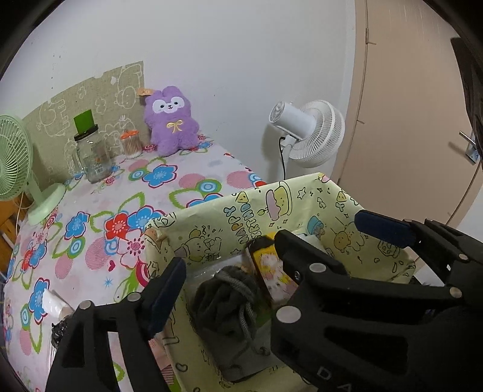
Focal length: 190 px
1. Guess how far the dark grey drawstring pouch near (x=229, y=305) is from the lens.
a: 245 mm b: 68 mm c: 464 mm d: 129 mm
d
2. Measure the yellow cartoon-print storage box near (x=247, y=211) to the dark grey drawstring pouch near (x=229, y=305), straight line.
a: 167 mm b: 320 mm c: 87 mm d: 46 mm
c
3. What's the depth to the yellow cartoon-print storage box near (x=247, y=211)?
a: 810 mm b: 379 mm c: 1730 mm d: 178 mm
d
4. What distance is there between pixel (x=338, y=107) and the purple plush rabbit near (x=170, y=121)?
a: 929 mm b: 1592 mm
a
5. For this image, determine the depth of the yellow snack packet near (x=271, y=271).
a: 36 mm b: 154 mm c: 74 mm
b
